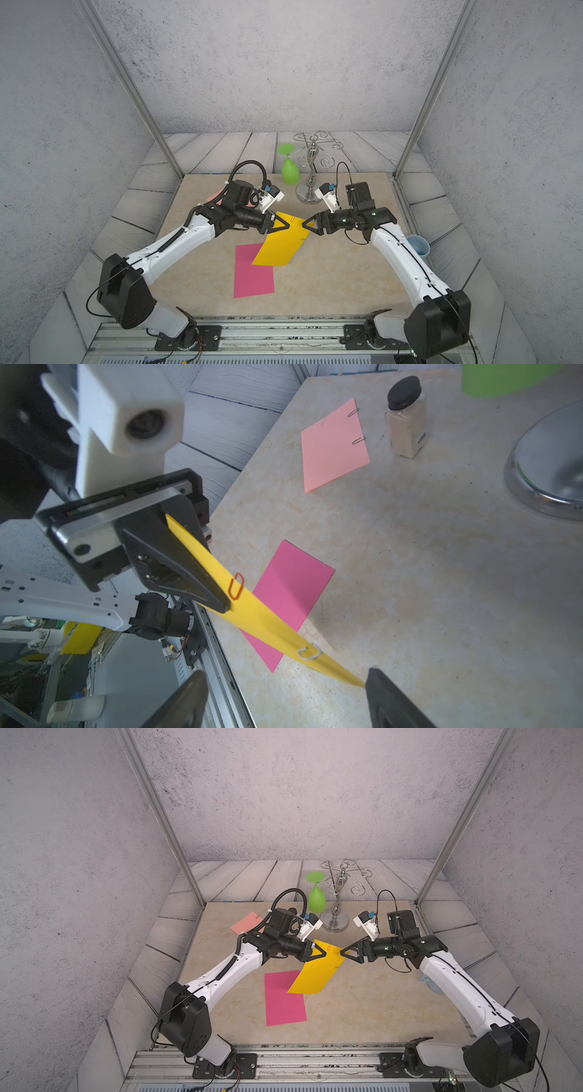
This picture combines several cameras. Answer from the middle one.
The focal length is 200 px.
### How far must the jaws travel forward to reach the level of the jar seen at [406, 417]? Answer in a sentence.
Only counting the approach direction, the jar seen at [406, 417] is forward of the fingertip plane by 0.287 m.

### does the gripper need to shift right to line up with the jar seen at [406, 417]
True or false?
true

